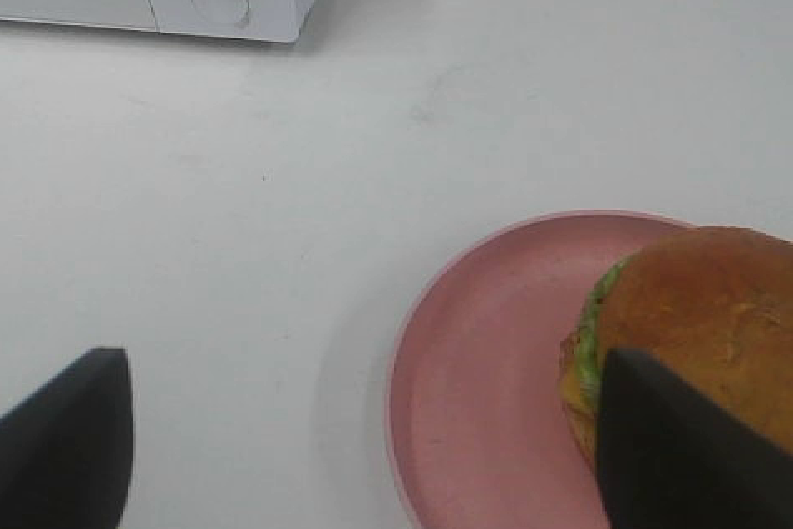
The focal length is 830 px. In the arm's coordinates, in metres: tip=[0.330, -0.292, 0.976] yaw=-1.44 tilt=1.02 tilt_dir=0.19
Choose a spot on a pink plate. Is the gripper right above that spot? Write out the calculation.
Pink plate: pixel (484, 386)
Going straight down, the gripper lands: below the picture
Error right in the picture ≈ 0.037 m
Error up in the picture ≈ 0.112 m
Picture right, in the arm's axes = (cos(yaw), sin(yaw)) = (cos(-1.44), sin(-1.44)) = (0.130, -0.991)
Picture up, in the arm's axes = (-sin(yaw), cos(yaw)) = (0.991, 0.130)
Move = error right · picture right + error up · picture up = 0.037 · (0.130, -0.991) + 0.112 · (0.991, 0.130) = (0.116, -0.022) m
Target = tip + move = (0.330, -0.292) + (0.116, -0.022) = (0.446, -0.314) m
Distance to move = √(0.116² + (-0.022)²) = 0.118 m
Lined up (within 0.02 m)? 0.118 ≥ 0.02, so no
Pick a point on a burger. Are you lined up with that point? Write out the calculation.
Burger: pixel (750, 338)
Going straight down, the gripper lands: below the picture
Error right in the picture ≈ 0.121 m
Error up in the picture ≈ 0.085 m
Picture right, in the arm's axes = (cos(yaw), sin(yaw)) = (cos(-1.44), sin(-1.44)) = (0.130, -0.991)
Picture up, in the arm's axes = (-sin(yaw), cos(yaw)) = (0.991, 0.130)
Move = error right · picture right + error up · picture up = 0.121 · (0.130, -0.991) + 0.085 · (0.991, 0.130) = (0.100, -0.109) m
Target = tip + move = (0.330, -0.292) + (0.100, -0.109) = (0.430, -0.401) m
Distance to move = √(0.100² + (-0.109)²) = 0.148 m
Lined up (within 0.02 m)? 0.148 ≥ 0.02, so no
